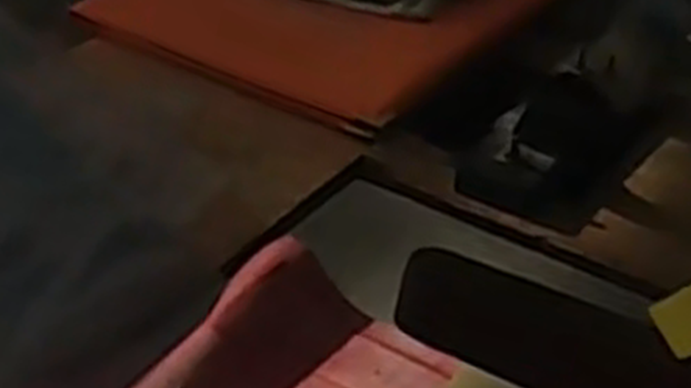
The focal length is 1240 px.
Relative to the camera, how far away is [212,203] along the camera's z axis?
0.688m

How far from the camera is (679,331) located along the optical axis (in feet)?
1.341

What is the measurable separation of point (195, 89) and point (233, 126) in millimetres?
48

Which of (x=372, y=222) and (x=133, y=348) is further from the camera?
(x=372, y=222)

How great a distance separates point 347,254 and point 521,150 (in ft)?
0.474

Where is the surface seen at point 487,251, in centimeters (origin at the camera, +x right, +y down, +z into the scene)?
(8.1, 3.3, 70.6)

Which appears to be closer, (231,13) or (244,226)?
(244,226)

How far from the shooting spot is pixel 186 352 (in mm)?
566

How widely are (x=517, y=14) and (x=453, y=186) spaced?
0.222 meters

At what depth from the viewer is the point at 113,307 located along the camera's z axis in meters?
0.598

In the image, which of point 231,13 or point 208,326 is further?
point 231,13

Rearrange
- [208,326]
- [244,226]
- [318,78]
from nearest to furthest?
[208,326] < [244,226] < [318,78]

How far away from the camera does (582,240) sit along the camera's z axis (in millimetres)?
724

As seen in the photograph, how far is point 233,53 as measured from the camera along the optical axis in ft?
2.735

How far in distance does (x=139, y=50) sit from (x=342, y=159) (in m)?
0.164

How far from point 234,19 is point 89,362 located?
36.8 centimetres

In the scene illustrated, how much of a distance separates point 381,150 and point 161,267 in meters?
0.187

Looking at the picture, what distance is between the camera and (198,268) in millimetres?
642

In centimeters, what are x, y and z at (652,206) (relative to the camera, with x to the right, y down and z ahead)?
(18.9, 0.8, 75.7)

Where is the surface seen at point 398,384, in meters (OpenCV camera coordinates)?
(0.025, 0.091, 0.590)

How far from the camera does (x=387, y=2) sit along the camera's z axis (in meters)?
0.919

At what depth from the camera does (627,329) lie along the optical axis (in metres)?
0.447

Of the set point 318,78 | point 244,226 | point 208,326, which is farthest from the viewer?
point 318,78
